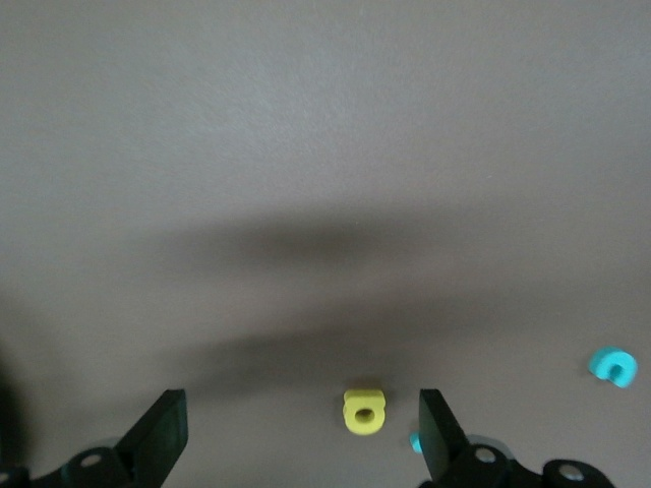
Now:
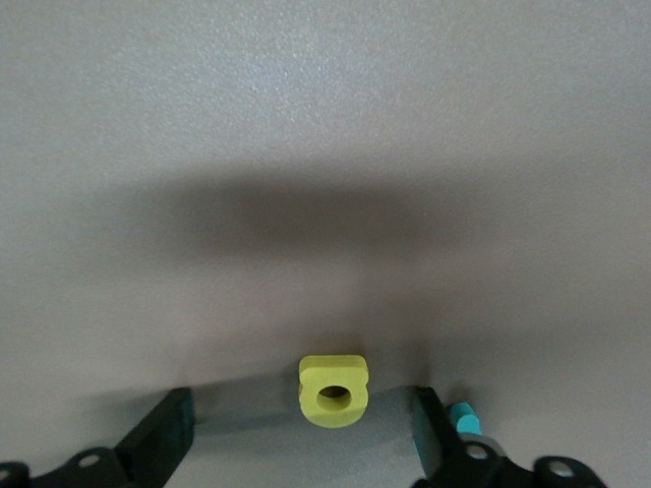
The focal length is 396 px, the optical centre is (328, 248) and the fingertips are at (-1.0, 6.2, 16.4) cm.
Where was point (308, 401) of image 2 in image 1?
[349, 418]
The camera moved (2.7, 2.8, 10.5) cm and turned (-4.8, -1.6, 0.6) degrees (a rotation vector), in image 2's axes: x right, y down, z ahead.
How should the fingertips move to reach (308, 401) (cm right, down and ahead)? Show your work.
In image 1: (349, 418)
Lens distortion: small
Without the rotation = (349, 418) rotated by (4.8, 1.6, -0.6) degrees = (361, 380)
Shift in x = 361 - 308 = 53 px
Pixels from centre = 361 - 328 = 33 px
Depth = (focal length · move right - pixels from centre · move ahead) / shift = (396 · 2.7 - 33 · 10.5) / 53 = (1069.2 - 346.5) / 53 = 722.7 / 53 = 13.6 cm
Right of the camera = (x - centre x) · depth / focal length = (308 - 328) · 13.6 / 396 = -0.7 cm
Down from the camera = (y - centre y) · depth / focal length = (401 - 248) · 13.6 / 396 = 5.3 cm
From the fingertips = (right, down, depth) - fingertips = (-0.7, 5.3, 13.6) - (-1.0, 6.2, 16.4) = (0.3, -0.9, -2.8) cm
Is that point where the fingertips would close? maybe
